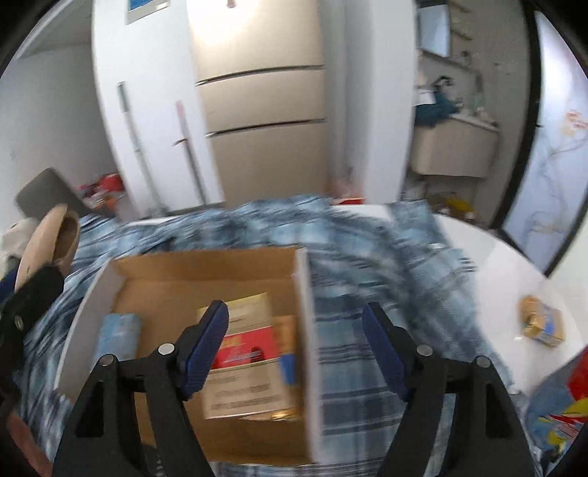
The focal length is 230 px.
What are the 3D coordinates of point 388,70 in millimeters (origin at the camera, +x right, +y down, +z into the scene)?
(448, -822, 752)

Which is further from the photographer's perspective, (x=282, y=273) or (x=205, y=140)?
(x=205, y=140)

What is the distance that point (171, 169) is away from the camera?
4.604 feet

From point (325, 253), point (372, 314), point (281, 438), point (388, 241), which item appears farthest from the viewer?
point (325, 253)

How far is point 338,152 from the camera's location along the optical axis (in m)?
1.485

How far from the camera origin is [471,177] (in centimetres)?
149.3

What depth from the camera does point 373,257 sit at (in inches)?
8.85

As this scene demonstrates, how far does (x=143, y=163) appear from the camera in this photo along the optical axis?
4.331 feet

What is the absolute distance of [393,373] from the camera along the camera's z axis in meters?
0.070

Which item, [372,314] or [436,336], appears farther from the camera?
[436,336]

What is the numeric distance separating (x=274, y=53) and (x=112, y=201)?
4.108 ft

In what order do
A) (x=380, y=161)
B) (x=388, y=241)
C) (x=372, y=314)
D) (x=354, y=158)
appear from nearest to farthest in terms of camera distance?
(x=372, y=314) < (x=388, y=241) < (x=380, y=161) < (x=354, y=158)

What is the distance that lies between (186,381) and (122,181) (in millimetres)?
3204

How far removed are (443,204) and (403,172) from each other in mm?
786

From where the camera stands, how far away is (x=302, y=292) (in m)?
0.183

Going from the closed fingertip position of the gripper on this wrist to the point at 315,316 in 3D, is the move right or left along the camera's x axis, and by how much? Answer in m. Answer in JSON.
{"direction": "right", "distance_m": 0.020}

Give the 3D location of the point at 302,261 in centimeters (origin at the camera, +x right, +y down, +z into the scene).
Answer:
(0.8, 1.5, 20.1)

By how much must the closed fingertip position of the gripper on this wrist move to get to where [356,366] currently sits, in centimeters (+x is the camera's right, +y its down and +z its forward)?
(5.1, 6.5, 3.5)

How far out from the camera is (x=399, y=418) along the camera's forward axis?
0.123m

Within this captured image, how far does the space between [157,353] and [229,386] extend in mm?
73

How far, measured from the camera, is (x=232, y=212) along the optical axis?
0.302 m

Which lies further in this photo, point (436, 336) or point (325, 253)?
point (325, 253)

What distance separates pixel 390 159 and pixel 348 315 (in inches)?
44.84

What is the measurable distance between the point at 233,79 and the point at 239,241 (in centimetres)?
79.9

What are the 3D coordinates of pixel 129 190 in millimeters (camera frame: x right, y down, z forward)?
(-1334, -440, 1443)

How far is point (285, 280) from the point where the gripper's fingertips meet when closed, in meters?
0.106

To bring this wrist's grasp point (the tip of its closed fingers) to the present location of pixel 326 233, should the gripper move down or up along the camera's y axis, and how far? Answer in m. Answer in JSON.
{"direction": "up", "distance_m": 0.050}
